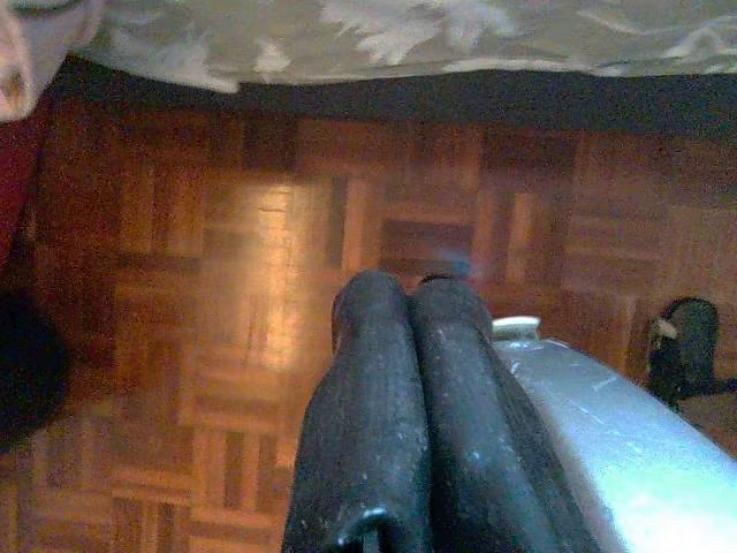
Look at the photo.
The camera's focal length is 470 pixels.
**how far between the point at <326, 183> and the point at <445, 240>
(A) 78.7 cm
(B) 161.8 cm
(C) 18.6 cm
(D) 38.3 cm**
C

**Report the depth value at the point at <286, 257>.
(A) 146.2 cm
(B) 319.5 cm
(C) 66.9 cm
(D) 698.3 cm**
C

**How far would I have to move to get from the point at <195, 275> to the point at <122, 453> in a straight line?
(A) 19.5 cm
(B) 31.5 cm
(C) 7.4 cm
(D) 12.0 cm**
B

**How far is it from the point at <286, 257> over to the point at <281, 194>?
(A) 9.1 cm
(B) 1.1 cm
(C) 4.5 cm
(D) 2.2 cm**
A

